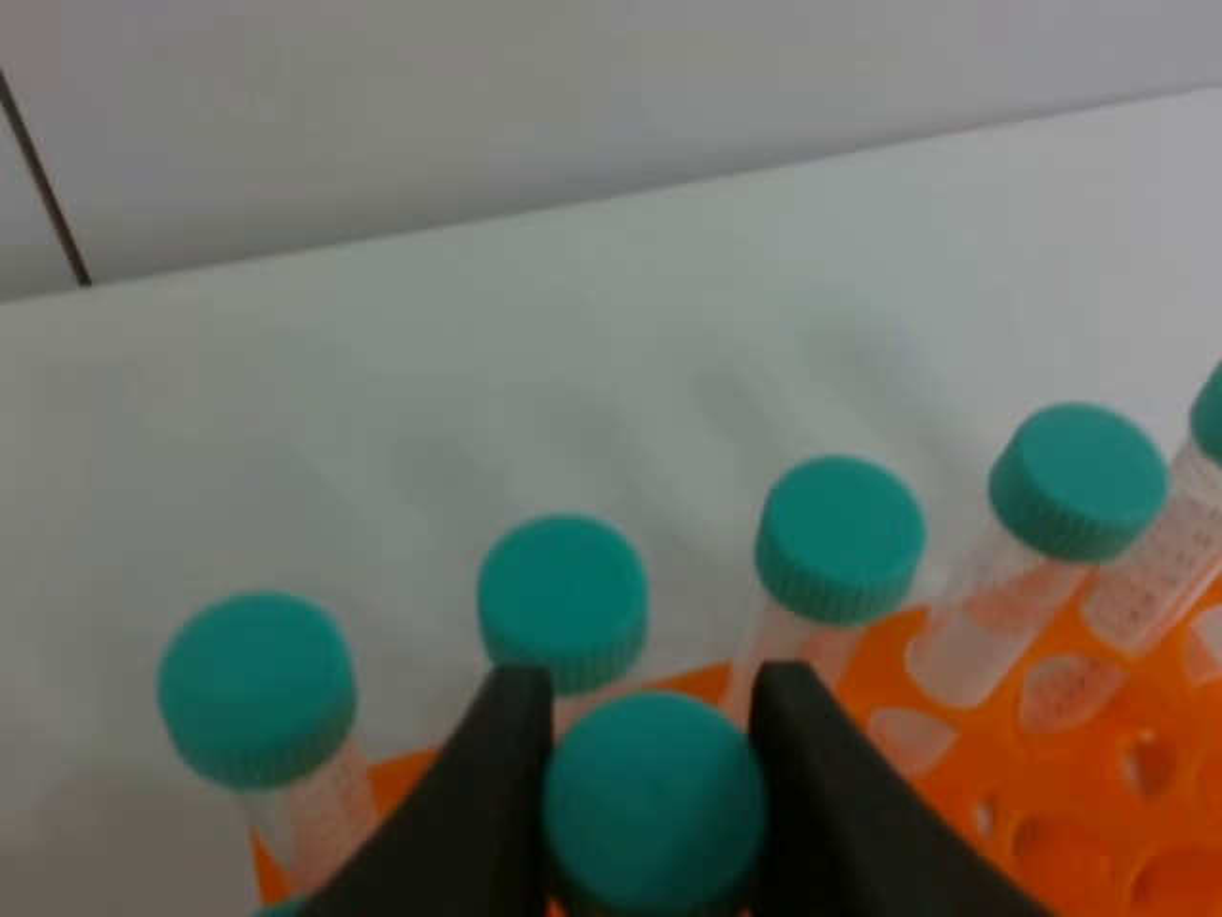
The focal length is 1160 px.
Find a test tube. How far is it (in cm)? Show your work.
Pixel: (653, 809)
Opposite edges: (543, 804), (766, 804)
Span in the image = 766 − 543 = 223 px
Real span ≈ 2.0 cm
Distance from the camera = focal length × real span / span in the image = 1160 × 2.0 / 223 = 10.4 cm
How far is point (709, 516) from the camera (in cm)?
29.3
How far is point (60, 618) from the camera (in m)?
0.259
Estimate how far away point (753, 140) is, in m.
0.382
